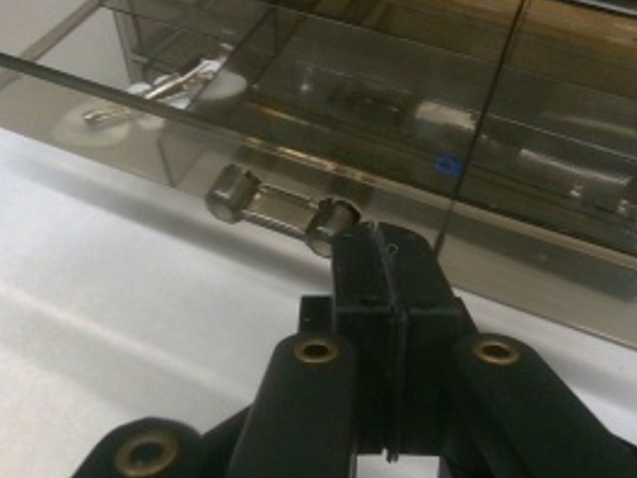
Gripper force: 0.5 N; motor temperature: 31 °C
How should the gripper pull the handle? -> Grip the bar firmly, pull slowly and straight.
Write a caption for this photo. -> A black robot gripper reaches toward a metal handle on a clear, see-through compartment.
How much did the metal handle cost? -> I can't tell its price from the photo.
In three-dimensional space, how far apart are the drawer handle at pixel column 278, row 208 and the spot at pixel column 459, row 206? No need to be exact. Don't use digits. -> Four centimetres.
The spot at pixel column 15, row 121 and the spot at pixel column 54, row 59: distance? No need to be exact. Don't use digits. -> Four centimetres.
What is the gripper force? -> The gripper force is 0.5 N.
